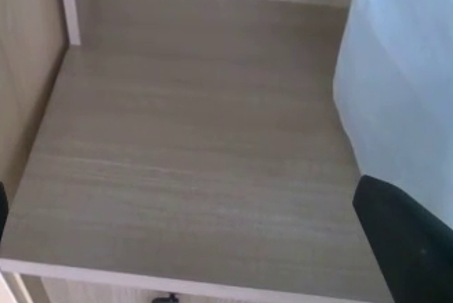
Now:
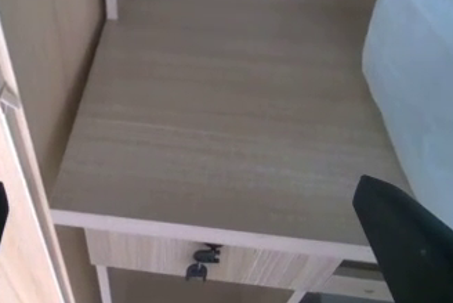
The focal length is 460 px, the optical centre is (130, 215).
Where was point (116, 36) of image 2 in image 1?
[80, 63]
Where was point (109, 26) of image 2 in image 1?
[72, 53]
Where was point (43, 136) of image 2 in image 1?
out of view
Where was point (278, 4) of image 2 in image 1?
[250, 27]
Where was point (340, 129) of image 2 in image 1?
[310, 165]
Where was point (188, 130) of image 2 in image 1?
[148, 168]
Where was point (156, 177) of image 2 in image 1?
[111, 221]
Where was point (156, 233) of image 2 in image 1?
[110, 282]
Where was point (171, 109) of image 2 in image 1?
[132, 145]
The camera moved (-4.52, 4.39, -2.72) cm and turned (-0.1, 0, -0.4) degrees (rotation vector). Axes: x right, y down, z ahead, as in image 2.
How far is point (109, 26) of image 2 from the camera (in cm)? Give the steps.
Match in image 1: (72, 53)
Lens distortion: small
With the camera's turn undone = (72, 53) rotated by (0.1, 0, 0.4) degrees = (73, 52)
Shift in x = 73 - 109 = -36 px
Pixels from centre = 73 - 130 = -57 px
Depth = (focal length × move right - pixels from centre × move ahead) / shift = (460 × (-4.52) - (-57) × (-2.72)) / (-36) = (-2079.2 - 155.04) / (-36) = -2234.24 / (-36) = 62.1 cm
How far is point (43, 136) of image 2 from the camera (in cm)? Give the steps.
Match in image 1: out of view, so can't triangulate
Depth ≈ 48.8 cm
